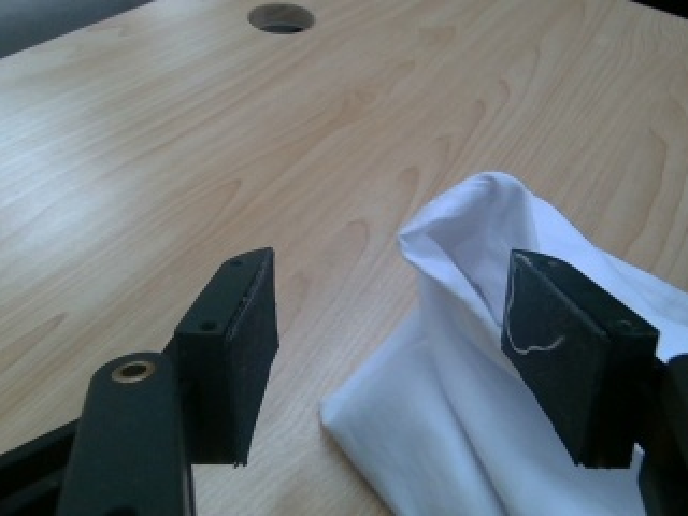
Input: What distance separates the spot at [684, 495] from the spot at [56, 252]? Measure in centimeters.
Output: The distance is about 21.9 cm.
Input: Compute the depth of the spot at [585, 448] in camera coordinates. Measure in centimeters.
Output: 7.4 cm.
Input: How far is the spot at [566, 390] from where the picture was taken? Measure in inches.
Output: Close to 3.1 in.
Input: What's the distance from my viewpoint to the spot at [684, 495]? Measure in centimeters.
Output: Its depth is about 6.0 cm.
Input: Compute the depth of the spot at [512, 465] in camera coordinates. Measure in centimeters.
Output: It's roughly 14.3 cm from the lens.
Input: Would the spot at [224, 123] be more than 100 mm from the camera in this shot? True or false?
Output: True
